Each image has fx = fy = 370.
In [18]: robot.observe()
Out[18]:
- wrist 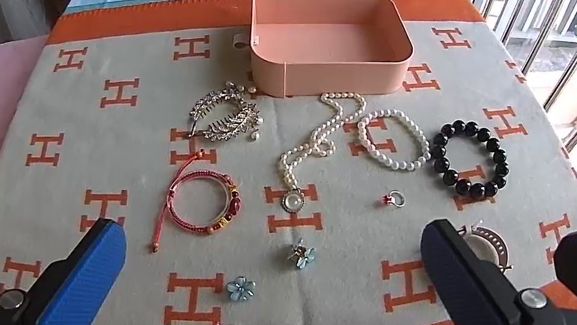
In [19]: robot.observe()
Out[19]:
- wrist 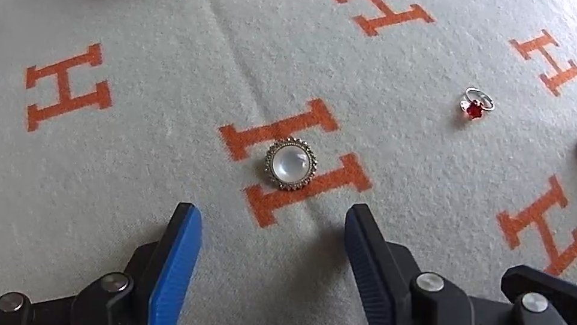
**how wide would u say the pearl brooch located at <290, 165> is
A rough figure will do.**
2 centimetres, roughly.

